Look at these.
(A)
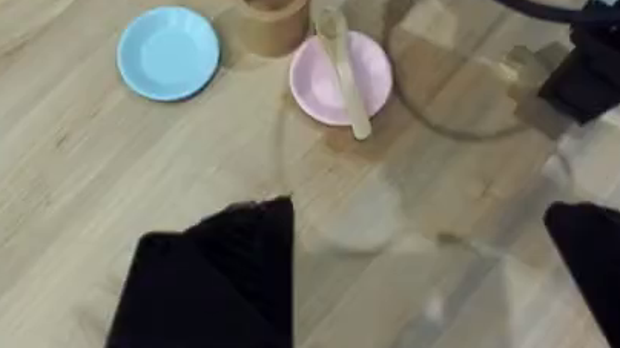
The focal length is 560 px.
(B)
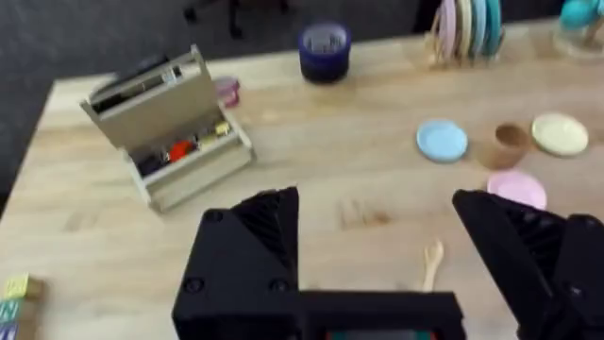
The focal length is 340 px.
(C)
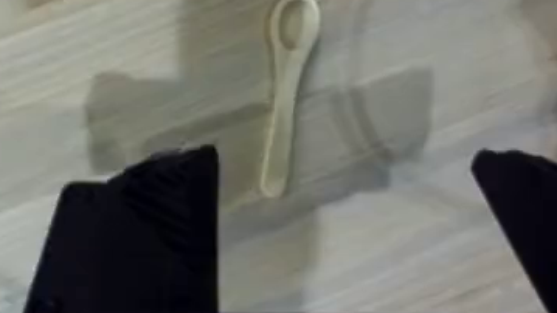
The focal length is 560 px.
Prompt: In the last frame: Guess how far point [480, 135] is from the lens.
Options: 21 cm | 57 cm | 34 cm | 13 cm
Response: 34 cm

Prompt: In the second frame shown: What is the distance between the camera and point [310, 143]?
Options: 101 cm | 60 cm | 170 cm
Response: 60 cm

